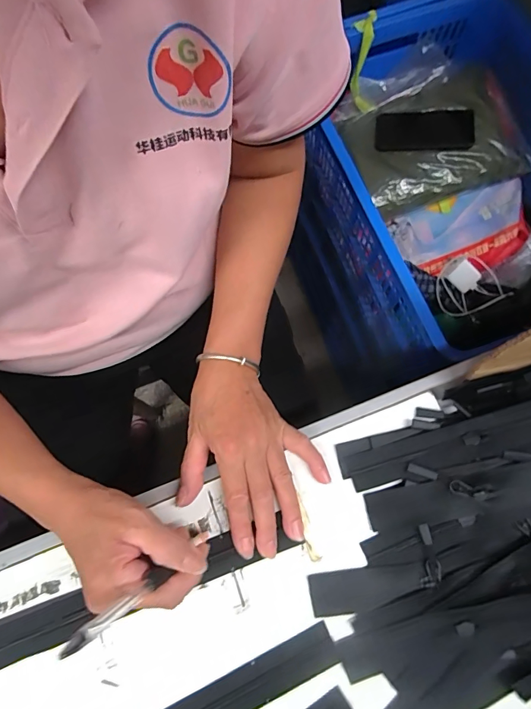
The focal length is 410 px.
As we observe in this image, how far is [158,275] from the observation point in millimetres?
337

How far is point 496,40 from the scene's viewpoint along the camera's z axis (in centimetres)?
74.0

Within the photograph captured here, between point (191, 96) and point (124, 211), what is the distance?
0.084m

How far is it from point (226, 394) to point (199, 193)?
0.165m

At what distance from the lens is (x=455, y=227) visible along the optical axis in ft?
2.471

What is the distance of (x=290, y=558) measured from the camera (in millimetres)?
339

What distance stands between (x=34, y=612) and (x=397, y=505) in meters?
0.311

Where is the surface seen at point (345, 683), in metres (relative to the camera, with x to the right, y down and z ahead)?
(0.062, 0.252, 0.313)

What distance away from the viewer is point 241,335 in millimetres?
375

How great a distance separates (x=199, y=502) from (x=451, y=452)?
0.219 m

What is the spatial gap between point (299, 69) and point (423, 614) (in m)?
0.413

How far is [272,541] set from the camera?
1.103 ft

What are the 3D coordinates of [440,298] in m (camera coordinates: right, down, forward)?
(0.319, -0.101, 0.741)

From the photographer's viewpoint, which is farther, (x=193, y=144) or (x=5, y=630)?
(x=5, y=630)

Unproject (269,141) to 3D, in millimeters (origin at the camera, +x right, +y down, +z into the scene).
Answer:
(3, -175, 336)

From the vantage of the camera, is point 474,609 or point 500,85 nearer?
point 474,609

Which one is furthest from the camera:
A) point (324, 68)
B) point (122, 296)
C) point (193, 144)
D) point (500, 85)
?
point (500, 85)

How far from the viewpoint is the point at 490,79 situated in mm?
745

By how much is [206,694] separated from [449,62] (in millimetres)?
1009

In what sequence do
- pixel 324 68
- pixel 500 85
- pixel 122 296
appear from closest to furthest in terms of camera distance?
pixel 324 68
pixel 122 296
pixel 500 85

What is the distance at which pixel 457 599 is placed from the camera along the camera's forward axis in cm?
31.5

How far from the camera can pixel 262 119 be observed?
301 mm

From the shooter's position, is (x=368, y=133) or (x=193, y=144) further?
(x=368, y=133)
